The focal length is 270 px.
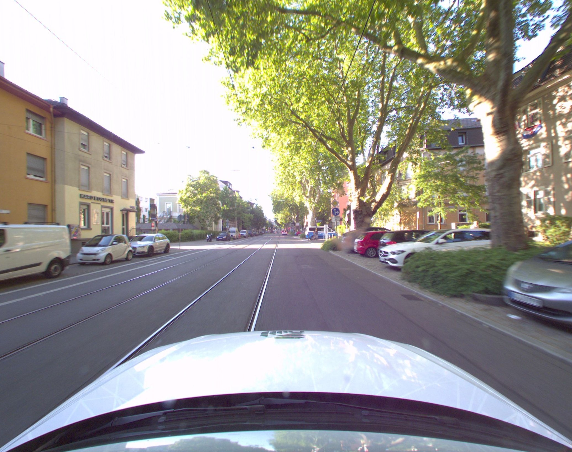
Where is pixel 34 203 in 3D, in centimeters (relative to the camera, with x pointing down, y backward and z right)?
(-140, -1678, -1618)

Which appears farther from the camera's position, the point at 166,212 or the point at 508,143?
the point at 166,212

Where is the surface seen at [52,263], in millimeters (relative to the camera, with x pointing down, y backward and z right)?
(1381, -9872, -8847)

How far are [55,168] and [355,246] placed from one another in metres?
20.7

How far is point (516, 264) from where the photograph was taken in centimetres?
495

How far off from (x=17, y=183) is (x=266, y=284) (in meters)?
18.0

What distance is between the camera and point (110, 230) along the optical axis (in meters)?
23.5

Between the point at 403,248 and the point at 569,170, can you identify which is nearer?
the point at 403,248

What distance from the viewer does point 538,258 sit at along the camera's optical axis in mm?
4855

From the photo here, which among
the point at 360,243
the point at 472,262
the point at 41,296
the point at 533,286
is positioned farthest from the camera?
the point at 360,243

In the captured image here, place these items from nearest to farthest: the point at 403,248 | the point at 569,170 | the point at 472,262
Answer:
the point at 472,262 < the point at 403,248 < the point at 569,170

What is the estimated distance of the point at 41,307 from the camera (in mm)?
5568

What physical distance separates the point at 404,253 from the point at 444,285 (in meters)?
3.21

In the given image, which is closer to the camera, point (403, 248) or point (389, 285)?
point (389, 285)

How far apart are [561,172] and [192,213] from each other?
46568 mm

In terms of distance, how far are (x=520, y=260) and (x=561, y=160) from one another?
18.1 metres

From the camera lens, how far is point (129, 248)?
15.3 meters

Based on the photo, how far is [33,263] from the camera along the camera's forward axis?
353 inches

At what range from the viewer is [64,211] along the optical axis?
1824 cm

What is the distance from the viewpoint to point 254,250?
21390 millimetres

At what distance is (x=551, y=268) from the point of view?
14.1 feet

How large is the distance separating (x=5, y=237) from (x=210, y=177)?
151 ft

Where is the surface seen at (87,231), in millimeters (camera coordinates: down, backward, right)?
(436, -20343, -15422)
